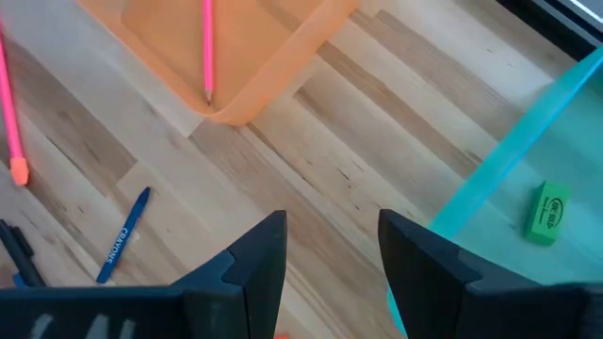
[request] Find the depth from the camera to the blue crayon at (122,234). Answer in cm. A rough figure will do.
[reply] 26 centimetres
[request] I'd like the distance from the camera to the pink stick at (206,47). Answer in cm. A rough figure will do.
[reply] 27 centimetres
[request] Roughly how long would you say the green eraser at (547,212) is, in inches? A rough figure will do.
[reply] 2 inches
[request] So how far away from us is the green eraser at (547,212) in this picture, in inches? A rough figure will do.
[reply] 9 inches
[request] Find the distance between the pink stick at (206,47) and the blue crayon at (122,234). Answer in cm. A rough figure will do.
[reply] 18 centimetres
